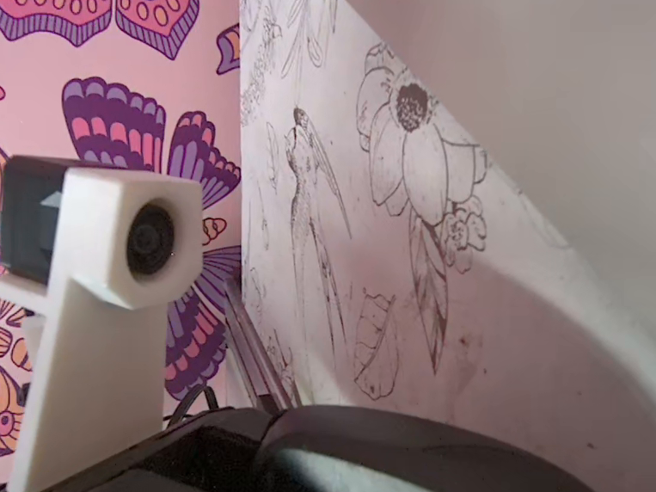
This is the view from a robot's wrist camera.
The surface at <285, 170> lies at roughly 36 cm from the camera.
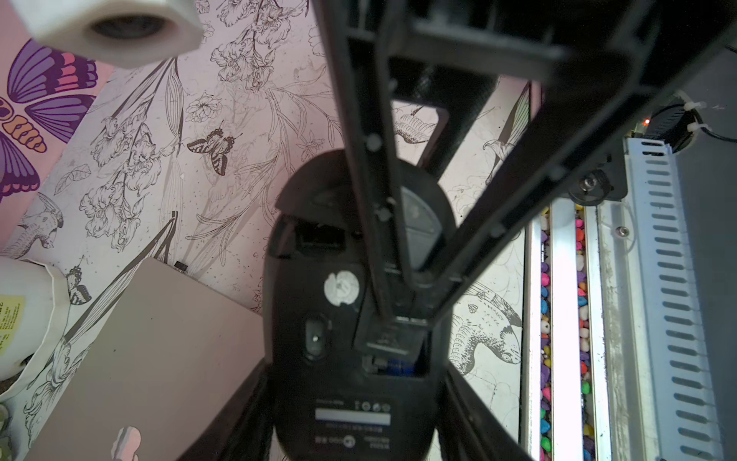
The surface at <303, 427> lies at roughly 8 cm from the camera.
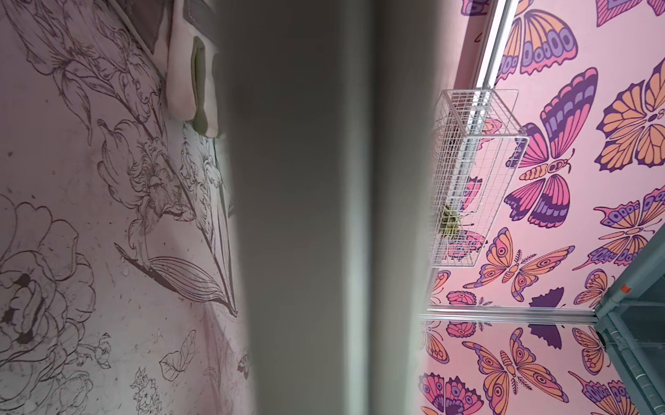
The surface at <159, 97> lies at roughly 28 cm from the camera.
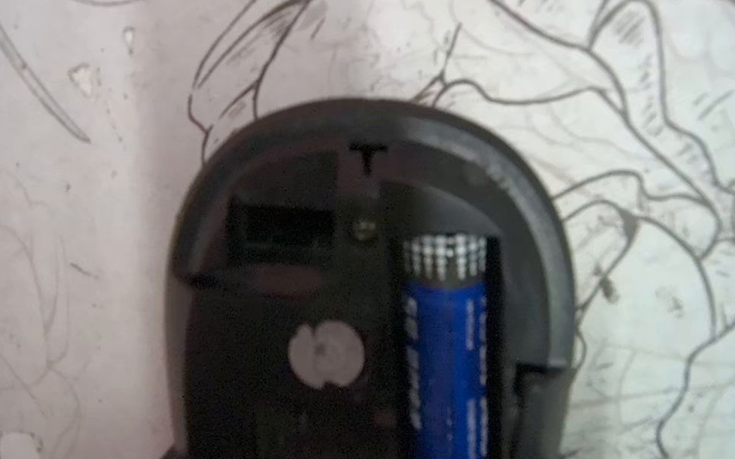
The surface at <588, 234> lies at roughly 9 cm from the camera.
